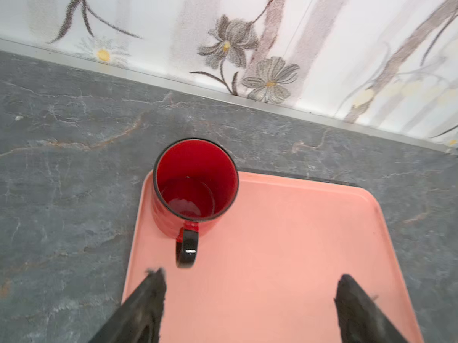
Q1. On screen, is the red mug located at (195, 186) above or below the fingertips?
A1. above

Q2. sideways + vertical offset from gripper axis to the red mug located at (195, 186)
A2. 7.0 cm to the left / 11.7 cm down

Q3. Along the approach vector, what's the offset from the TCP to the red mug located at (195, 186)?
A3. approx. 21.7 cm

